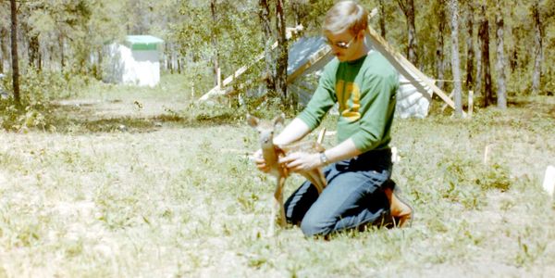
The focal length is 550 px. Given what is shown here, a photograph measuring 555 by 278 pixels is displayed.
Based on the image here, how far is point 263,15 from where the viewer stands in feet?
58.6

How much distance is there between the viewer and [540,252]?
4.26 meters

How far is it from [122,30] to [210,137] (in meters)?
34.5

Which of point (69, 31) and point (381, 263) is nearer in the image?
point (381, 263)

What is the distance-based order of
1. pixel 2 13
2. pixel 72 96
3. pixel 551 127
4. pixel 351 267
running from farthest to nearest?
1. pixel 2 13
2. pixel 72 96
3. pixel 551 127
4. pixel 351 267

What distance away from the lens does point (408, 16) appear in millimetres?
27328

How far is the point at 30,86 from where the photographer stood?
23016mm

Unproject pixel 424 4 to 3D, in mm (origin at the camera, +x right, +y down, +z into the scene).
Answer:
(9095, -8349, 33812)

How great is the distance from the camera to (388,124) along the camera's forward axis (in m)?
4.43

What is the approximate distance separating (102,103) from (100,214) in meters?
18.9

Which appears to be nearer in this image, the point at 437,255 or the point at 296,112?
the point at 437,255

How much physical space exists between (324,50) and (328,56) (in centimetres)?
38

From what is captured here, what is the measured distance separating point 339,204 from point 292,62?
15.8 meters

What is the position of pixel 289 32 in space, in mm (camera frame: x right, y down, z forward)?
(417, -3816, 19641)

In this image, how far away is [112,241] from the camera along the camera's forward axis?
4.77 m

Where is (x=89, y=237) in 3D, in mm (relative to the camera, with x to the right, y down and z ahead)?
(-1681, 880, 4867)

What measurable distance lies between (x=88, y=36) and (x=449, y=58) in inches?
1382

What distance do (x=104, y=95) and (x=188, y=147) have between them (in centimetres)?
1904

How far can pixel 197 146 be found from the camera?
10438 millimetres

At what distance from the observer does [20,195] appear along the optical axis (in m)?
6.48

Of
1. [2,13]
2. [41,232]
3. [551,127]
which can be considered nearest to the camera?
[41,232]

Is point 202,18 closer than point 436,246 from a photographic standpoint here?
No

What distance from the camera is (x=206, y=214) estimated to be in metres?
5.64
